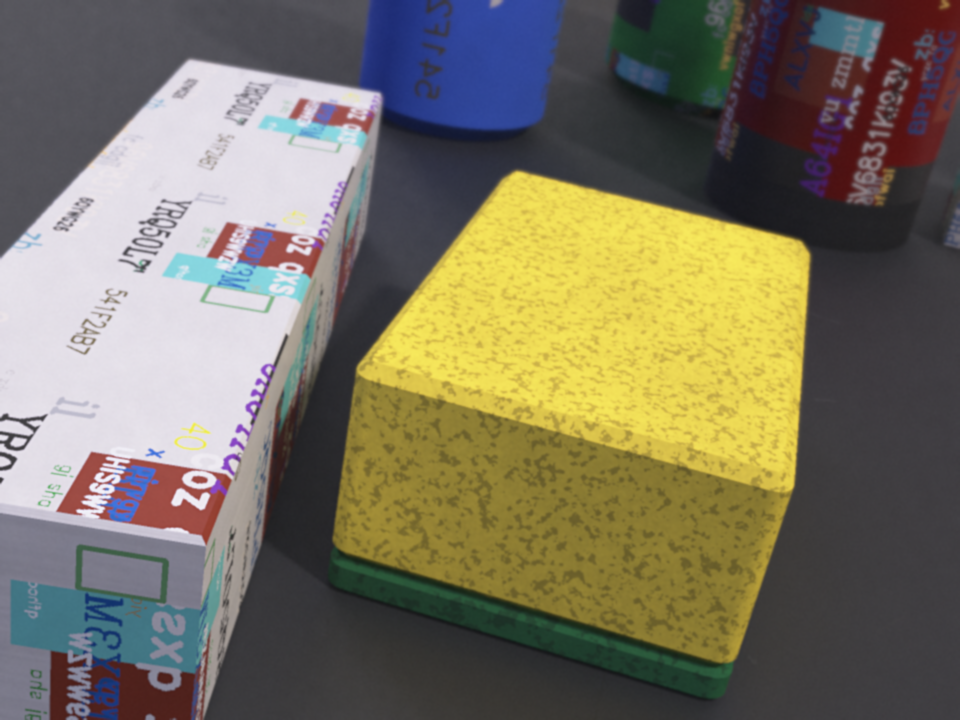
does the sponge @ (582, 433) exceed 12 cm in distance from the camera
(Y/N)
Y.

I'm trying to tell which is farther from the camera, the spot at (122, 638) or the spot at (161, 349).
spot at (161, 349)

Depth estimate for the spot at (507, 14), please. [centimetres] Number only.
38.7

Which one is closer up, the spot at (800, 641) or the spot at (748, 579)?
spot at (748, 579)

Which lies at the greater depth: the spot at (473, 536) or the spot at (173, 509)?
spot at (473, 536)

